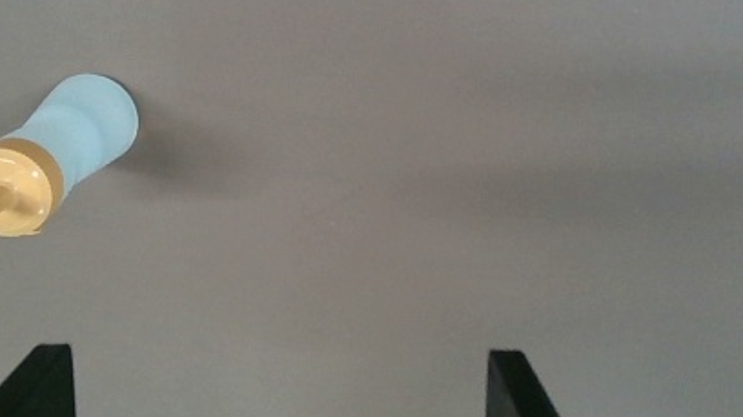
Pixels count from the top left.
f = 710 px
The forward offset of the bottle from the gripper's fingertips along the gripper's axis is 22 centimeters.
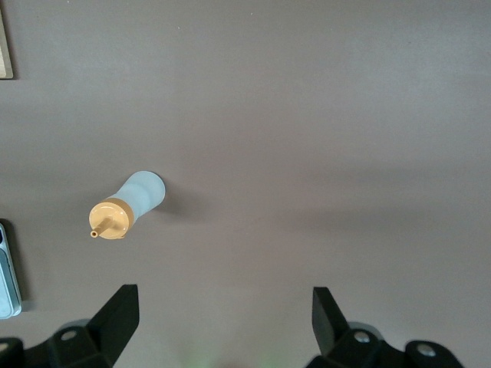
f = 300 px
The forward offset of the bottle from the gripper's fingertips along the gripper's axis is 22 centimeters.
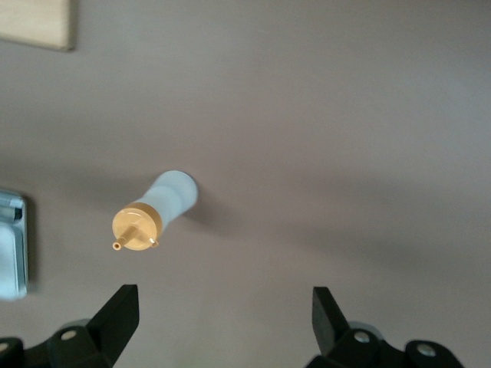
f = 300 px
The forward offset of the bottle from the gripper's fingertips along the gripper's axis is 17 centimeters.
